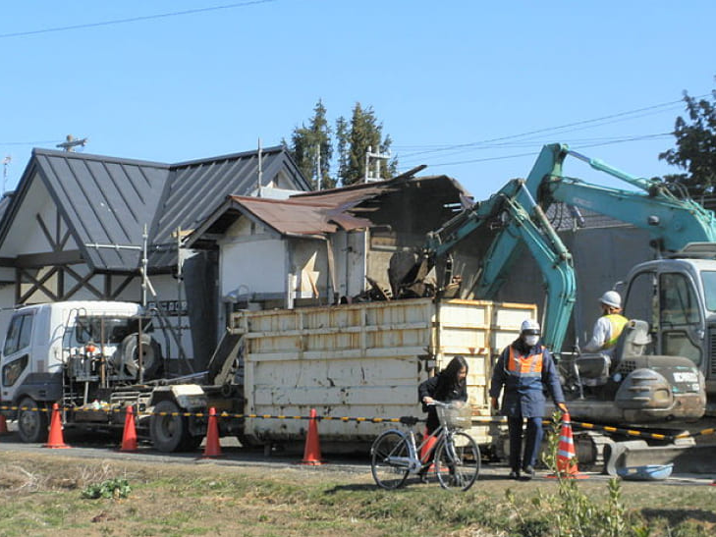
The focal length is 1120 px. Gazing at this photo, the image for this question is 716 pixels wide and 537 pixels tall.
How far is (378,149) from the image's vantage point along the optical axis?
44524 millimetres

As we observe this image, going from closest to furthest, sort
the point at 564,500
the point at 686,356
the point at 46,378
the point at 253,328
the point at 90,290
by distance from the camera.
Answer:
1. the point at 564,500
2. the point at 686,356
3. the point at 253,328
4. the point at 46,378
5. the point at 90,290

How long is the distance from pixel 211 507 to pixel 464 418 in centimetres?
325

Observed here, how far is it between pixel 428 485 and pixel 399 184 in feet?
41.8

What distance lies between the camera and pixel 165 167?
36372 mm

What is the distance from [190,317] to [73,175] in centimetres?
948

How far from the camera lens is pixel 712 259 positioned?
622 inches

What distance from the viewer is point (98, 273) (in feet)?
102

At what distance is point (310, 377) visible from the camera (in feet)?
56.0

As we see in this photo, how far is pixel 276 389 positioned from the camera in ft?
57.9

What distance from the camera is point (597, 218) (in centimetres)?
2636

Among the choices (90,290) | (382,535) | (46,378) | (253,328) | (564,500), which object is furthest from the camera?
(90,290)

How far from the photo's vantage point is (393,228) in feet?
81.9

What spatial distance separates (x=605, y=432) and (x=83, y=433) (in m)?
13.9

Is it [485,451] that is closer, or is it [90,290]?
[485,451]

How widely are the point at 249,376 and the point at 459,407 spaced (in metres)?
5.87

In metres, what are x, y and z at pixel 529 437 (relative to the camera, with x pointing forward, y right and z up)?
(12.71, 1.95, -1.92)

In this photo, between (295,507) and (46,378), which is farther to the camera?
(46,378)

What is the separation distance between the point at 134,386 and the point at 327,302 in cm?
433

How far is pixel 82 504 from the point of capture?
1393 centimetres

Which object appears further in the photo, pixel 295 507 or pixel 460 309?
pixel 460 309

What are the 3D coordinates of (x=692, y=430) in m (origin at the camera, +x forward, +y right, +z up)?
(14.27, 4.28, -2.07)

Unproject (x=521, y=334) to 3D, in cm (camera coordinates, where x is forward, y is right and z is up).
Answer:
(1285, 187, -75)
